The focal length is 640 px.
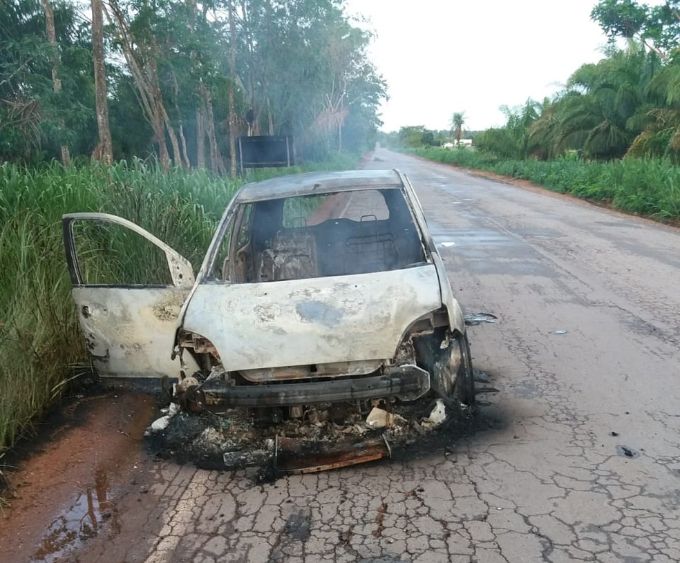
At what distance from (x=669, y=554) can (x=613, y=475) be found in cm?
70

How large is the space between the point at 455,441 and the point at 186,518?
1.63 meters

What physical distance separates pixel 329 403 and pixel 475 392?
1.29 m

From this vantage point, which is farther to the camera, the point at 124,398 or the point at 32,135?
the point at 32,135

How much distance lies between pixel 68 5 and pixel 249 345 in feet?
60.7

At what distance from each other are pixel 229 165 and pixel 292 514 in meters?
26.7

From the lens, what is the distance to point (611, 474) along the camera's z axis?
3391 mm

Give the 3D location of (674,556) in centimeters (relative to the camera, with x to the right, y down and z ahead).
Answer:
(141, 116, 268)

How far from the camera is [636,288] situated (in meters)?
7.66

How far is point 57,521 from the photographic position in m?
3.22

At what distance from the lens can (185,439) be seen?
4078mm

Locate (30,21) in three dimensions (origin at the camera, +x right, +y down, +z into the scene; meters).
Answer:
(-8.14, -6.84, 16.77)

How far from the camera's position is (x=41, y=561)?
2.89 metres

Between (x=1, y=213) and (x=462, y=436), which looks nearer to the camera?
(x=462, y=436)

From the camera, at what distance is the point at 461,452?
3730 mm

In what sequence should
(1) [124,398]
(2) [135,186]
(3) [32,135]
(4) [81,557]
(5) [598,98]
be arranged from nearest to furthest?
(4) [81,557] → (1) [124,398] → (2) [135,186] → (3) [32,135] → (5) [598,98]

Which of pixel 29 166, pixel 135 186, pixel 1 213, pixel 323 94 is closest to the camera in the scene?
pixel 1 213

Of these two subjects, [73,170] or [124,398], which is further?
[73,170]

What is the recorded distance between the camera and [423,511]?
3.13 m

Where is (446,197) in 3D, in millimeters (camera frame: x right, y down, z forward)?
(3605, -2842, 21656)

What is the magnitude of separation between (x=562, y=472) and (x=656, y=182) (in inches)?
606

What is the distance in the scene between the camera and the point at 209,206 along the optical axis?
379 inches

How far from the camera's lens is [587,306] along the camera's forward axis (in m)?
6.87
